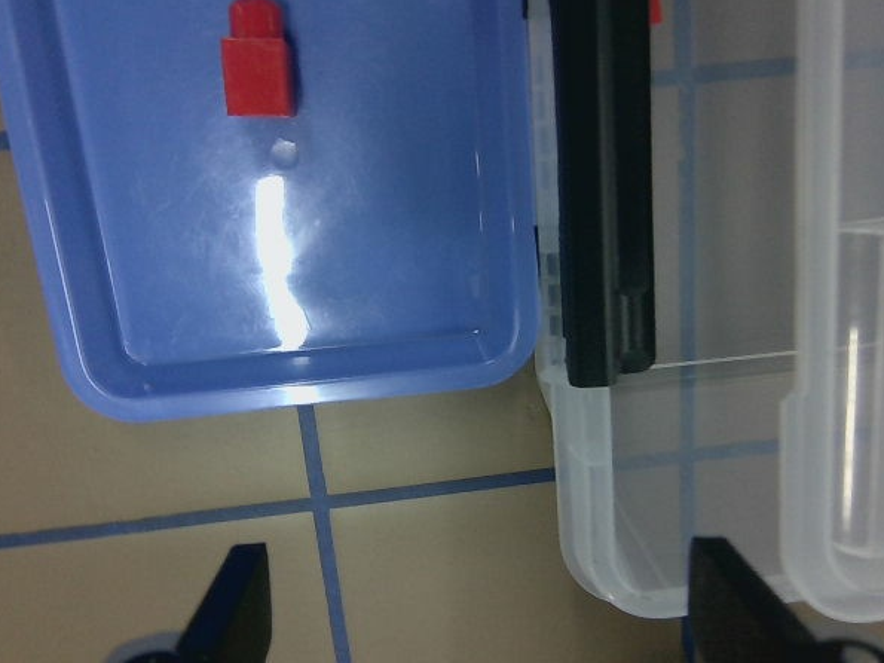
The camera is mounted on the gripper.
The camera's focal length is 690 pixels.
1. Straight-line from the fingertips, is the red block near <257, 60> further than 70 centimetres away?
no
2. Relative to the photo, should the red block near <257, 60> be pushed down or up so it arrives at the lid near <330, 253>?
down
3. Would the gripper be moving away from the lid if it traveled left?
no
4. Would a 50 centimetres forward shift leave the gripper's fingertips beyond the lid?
yes
